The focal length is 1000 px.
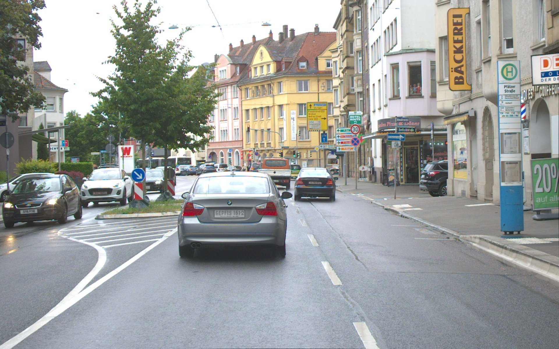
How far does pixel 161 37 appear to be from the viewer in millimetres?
30863

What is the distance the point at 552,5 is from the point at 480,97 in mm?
8786

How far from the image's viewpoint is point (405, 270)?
575 inches

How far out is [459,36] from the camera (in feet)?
119

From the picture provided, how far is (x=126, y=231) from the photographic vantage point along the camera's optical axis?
77.9 feet

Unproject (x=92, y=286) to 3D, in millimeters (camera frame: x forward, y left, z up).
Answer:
(12748, 2367, -1465)

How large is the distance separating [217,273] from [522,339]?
19.1 feet

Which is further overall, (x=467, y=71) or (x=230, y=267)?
(x=467, y=71)

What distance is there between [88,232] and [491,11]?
49.2 feet

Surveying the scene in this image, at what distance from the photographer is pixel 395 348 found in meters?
8.48

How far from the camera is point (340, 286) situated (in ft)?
41.2

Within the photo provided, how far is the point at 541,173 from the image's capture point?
2446 cm

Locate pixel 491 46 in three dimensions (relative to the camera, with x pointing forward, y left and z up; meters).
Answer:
(31.63, -6.77, 3.91)

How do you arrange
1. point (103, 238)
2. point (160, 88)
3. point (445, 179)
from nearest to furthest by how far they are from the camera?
1. point (103, 238)
2. point (160, 88)
3. point (445, 179)

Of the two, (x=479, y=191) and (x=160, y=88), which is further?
(x=479, y=191)

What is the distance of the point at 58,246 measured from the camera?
20.2m

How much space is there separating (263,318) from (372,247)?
8.90 m

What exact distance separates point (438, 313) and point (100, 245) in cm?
1061

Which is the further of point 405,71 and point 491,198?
point 405,71

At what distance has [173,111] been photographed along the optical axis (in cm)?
3137

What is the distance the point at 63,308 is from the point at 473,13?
92.6ft

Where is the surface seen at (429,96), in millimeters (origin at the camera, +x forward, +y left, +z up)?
(55453, -8465, 4099)

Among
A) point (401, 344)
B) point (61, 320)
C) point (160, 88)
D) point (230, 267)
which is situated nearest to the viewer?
point (401, 344)
